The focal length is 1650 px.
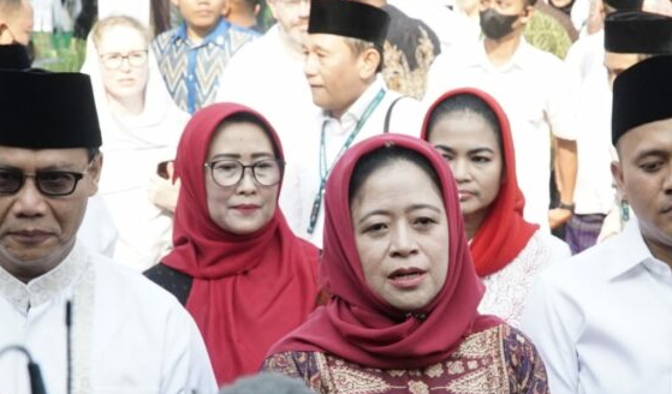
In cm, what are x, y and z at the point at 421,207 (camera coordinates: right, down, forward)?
(18, 2, 344)

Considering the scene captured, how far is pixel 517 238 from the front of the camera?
4.94 meters

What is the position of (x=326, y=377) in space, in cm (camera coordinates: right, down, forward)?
(-2, 36, 329)

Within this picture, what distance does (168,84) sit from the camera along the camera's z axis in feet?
32.3

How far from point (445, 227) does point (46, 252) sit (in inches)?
35.9

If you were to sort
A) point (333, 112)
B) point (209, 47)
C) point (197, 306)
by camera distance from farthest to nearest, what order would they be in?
point (209, 47)
point (333, 112)
point (197, 306)

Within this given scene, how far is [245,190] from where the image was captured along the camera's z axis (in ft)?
16.5

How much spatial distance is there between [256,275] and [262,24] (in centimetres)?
941

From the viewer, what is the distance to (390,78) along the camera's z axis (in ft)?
30.6

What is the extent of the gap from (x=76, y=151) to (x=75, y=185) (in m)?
0.09

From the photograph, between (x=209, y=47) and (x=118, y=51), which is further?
(x=209, y=47)

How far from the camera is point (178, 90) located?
974cm

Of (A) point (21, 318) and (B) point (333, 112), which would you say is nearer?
(A) point (21, 318)

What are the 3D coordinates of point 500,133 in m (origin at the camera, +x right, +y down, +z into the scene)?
(0.51, -0.20, 5.16)

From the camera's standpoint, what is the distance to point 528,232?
16.4 ft

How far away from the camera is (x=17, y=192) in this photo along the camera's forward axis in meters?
3.67

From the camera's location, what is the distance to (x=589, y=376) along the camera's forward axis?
3649mm

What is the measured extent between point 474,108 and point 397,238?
1845mm

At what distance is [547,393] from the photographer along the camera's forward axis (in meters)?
3.35

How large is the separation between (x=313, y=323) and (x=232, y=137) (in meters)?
1.77

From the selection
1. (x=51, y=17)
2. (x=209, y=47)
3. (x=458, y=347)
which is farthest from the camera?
(x=51, y=17)

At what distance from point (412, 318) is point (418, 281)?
3.1 inches

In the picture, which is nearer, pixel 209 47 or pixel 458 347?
pixel 458 347
